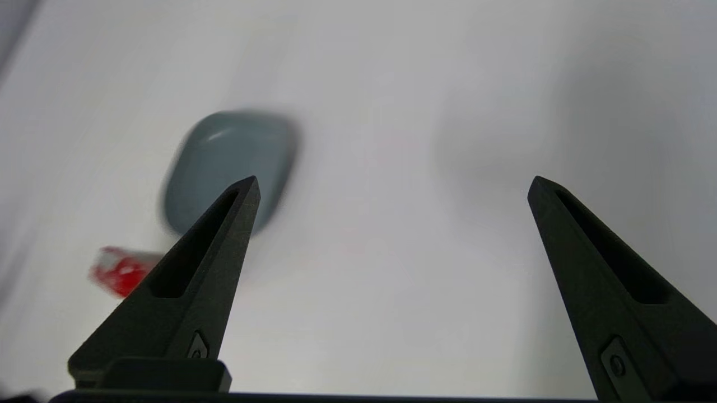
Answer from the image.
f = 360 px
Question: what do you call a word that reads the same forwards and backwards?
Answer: it's called a palindrome, like "level".

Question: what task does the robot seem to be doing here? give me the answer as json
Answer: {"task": "unclear, possibly tabletop pick and place", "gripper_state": "open", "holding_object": false}

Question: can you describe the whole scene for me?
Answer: an open gripper with two dark jaws is over a pale, mostly empty surface. on the left there's a blurry grey-blue square dish with rounded corners, and a red and white object is partly hidden behind the left jaw.

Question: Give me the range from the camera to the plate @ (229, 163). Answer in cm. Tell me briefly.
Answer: Depth: 39.1 cm.

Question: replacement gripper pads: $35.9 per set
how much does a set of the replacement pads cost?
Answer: $35.9 per set

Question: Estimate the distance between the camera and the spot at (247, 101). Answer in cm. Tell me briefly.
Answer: Depth: 42.4 cm.

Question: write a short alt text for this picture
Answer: an open black gripper above a white surface with a grey-blue dish and a red object on the left.

